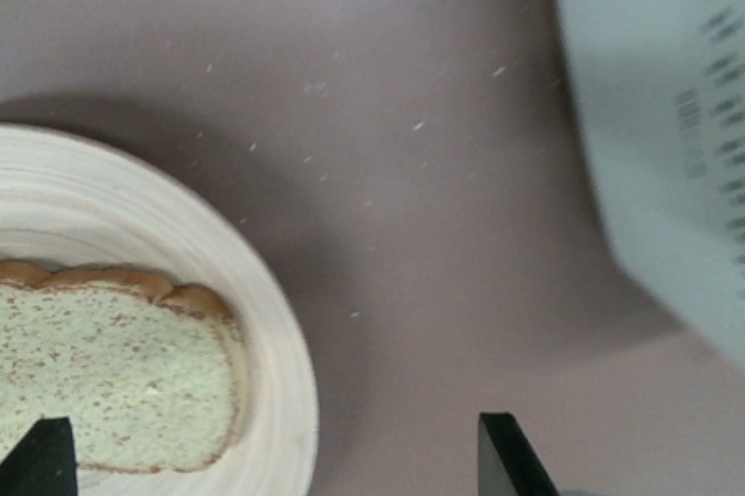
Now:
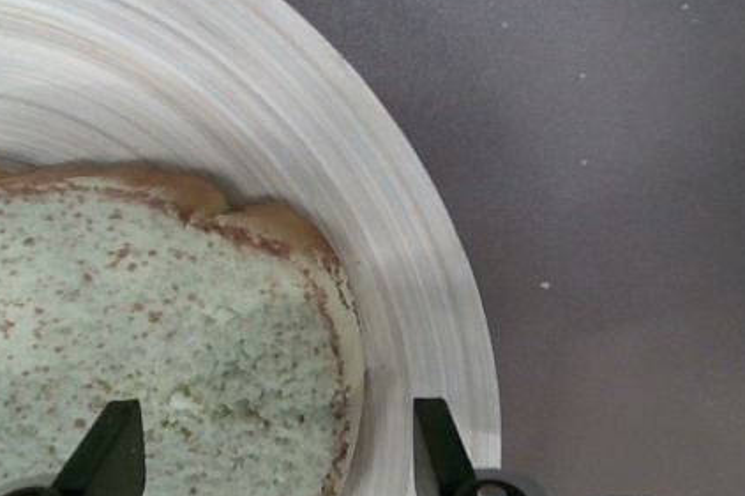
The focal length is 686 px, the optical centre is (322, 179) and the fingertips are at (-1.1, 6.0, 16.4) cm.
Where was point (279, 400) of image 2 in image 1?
[202, 388]
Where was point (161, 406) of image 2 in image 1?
[141, 393]
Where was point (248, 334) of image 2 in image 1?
[184, 357]
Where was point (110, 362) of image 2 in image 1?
[112, 372]
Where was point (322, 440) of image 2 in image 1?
[226, 407]
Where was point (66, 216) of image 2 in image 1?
[87, 300]
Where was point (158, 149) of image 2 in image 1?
[132, 258]
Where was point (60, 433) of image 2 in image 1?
[86, 409]
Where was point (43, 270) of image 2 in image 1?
[75, 327]
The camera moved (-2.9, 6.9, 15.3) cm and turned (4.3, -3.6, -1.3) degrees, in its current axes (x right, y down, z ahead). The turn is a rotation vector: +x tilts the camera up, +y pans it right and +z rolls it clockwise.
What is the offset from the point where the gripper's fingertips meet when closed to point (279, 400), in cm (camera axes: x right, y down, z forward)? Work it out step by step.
Same point in image 1: (202, 388)
Lens distortion: small
Corrected for the turn = (202, 388) rotated by (-4.3, 3.6, 1.3) degrees = (238, 441)
Disparity in x = 238 - 279 = -41 px
Pixels from centre = 238 - 322 = -84 px
Depth = (focal length * move right - pixels from centre * move ahead) / disparity = (686 * (-2.9) - (-84) * 15.3) / (-41) = (-1989.4 - (-1285.2)) / (-41) = -704.2 / (-41) = 17.2 cm
Right of the camera = (x - centre x) * depth / focal length = (279 - 322) * 17.2 / 686 = -1.1 cm
Down from the camera = (y - centre y) * depth / focal length = (400 - 179) * 17.2 / 686 = 5.5 cm
Offset = (right, down, depth) - fingertips = (-1.1, 5.5, 17.2) - (-1.1, 6.0, 16.4) = (0.0, -0.5, 0.8) cm
Would the fingertips close on that exact spot? maybe
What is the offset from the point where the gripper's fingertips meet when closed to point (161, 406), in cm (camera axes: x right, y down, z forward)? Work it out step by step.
Same point in image 1: (141, 393)
Lens distortion: small
Corrected for the turn = (141, 393) rotated by (-4.3, 3.6, 1.3) degrees = (177, 444)
Disparity in y = 444 - 406 = 38 px
Pixels from centre = 444 - 179 = 265 px
Depth = (focal length * move down - pixels from centre * move ahead) / disparity = (686 * 6.9 - 265 * 15.3) / 38 = (4733.4 - 4054.5) / 38 = 678.9 / 38 = 17.9 cm
Right of the camera = (x - centre x) * depth / focal length = (161 - 322) * 17.9 / 686 = -4.2 cm
Down from the camera = (y - centre y) * depth / focal length = (406 - 179) * 17.9 / 686 = 5.9 cm
Offset = (right, down, depth) - fingertips = (-4.2, 5.9, 17.9) - (-1.1, 6.0, 16.4) = (-3.1, -0.1, 1.5) cm
Would the fingertips close on that exact spot? no
